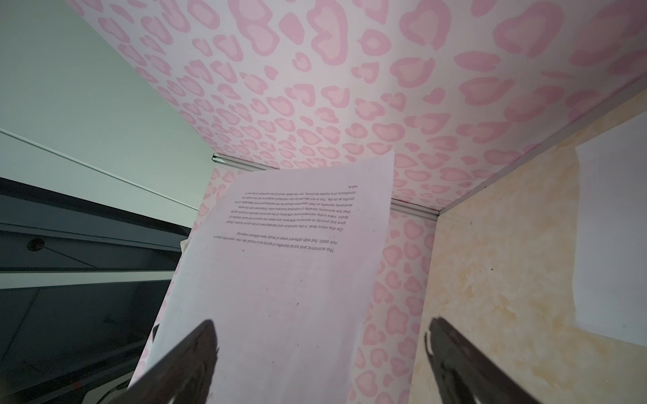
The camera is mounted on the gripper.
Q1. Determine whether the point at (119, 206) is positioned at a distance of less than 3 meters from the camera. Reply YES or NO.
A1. YES

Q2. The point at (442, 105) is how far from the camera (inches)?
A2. Roughly 15.4 inches from the viewpoint.

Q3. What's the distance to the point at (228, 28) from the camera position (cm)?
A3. That's 39.8 centimeters.

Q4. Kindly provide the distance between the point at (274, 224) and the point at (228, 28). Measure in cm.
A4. I'd say 38.2 centimeters.

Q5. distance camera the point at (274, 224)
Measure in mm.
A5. The depth is 203 millimeters.

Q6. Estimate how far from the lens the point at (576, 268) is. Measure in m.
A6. Looks like 0.261 meters.

